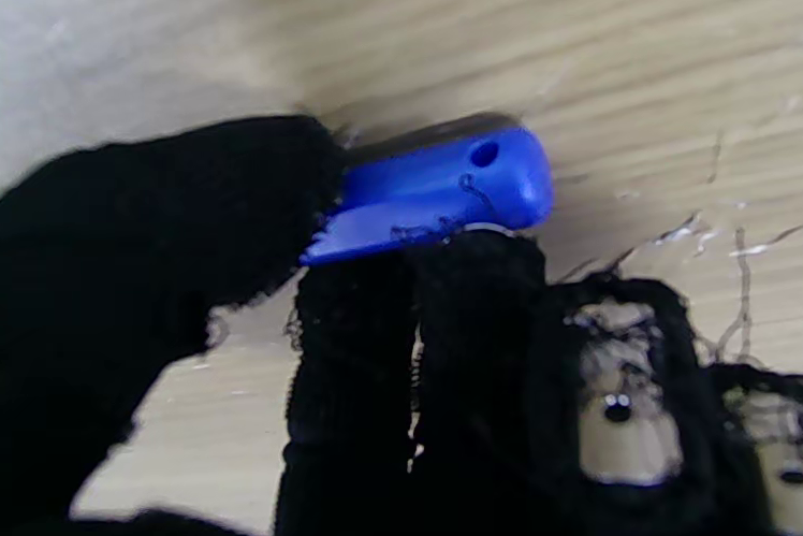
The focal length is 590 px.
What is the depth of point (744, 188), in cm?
9.5
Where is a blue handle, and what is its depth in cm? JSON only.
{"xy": [466, 182], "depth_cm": 8.5}
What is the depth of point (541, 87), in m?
0.079
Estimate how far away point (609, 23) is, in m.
0.071
